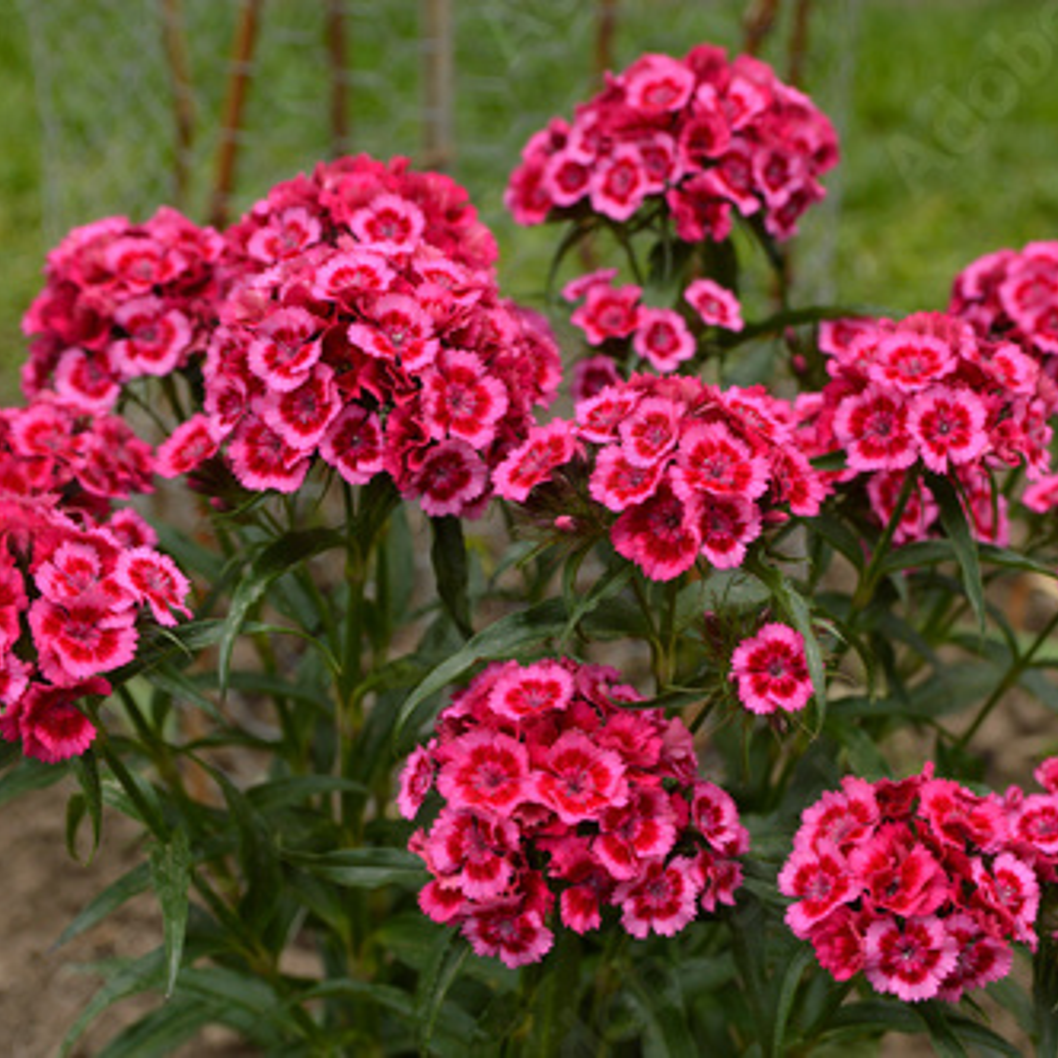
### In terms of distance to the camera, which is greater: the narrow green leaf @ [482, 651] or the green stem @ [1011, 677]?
The green stem is farther.

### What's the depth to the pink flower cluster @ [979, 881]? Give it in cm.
It's roughly 60 cm from the lens.

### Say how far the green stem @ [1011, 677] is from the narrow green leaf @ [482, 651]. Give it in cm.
Around 20 cm.

